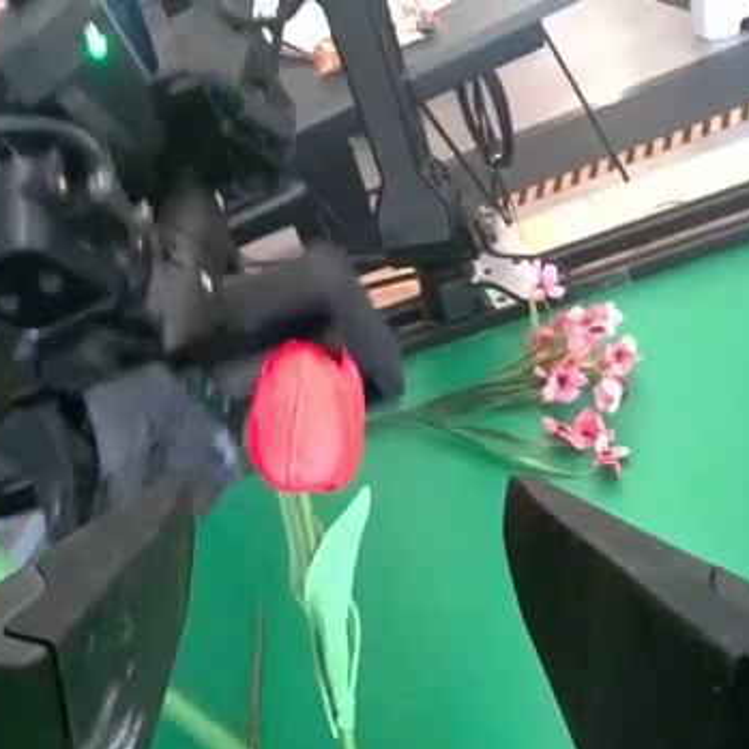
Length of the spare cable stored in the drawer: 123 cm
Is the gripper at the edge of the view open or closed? The gripper is open, with a wide gap between its two black jaws.
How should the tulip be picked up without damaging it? Grip it gently by the stem and avoid squeezing the petals.
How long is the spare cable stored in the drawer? The spare cable stored in the drawer is 123 cm long.
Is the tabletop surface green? Yes, it's green.
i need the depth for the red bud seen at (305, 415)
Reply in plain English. 19.7 centimeters, roughly.
